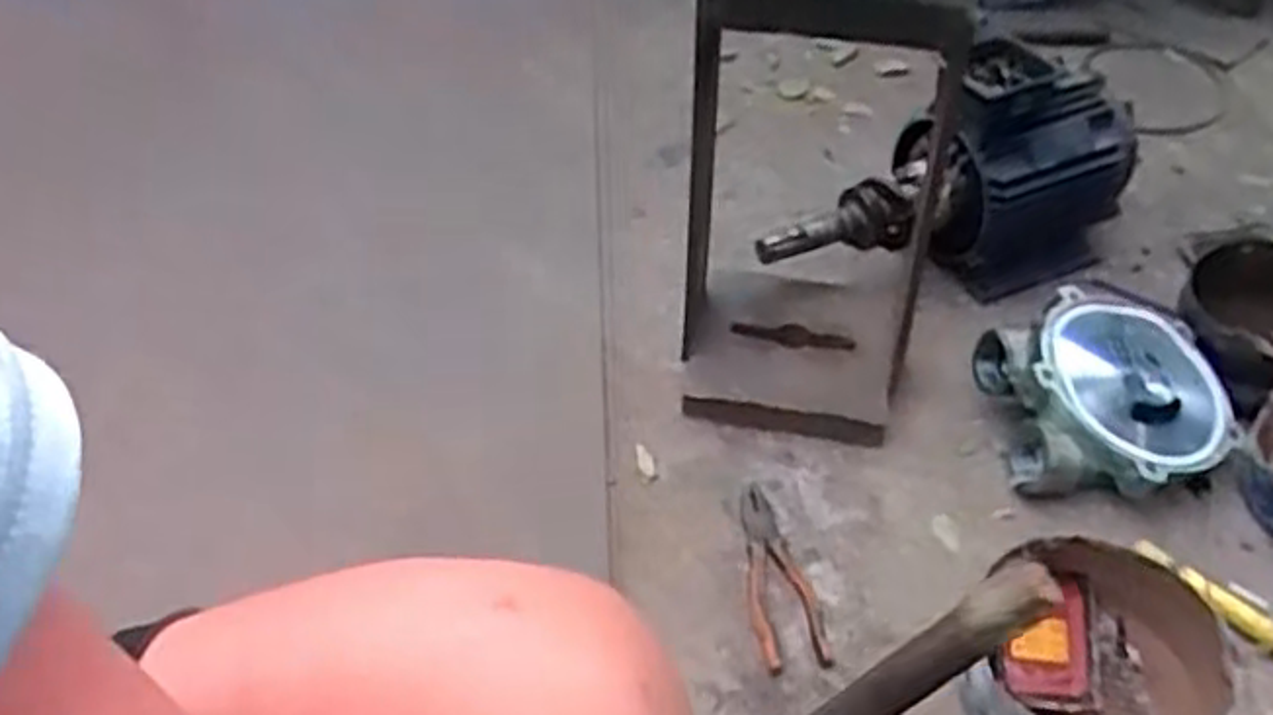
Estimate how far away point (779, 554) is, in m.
1.01
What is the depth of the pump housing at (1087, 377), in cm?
110.9
